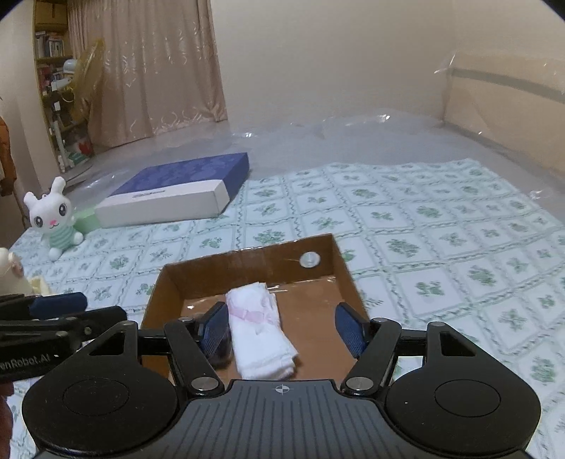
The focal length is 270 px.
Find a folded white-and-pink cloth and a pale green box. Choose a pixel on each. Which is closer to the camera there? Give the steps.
Folded white-and-pink cloth: at (261, 335), depth ~ 25.0 cm
Pale green box: at (85, 217), depth ~ 54.7 cm
Depths: 25.0 < 54.7
Answer: folded white-and-pink cloth
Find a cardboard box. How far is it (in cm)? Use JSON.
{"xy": [348, 282], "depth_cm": 25.8}
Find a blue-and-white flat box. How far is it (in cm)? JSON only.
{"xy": [177, 191], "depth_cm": 51.7}
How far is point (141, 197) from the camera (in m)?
0.528
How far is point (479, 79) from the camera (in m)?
0.810
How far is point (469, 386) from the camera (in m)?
0.046
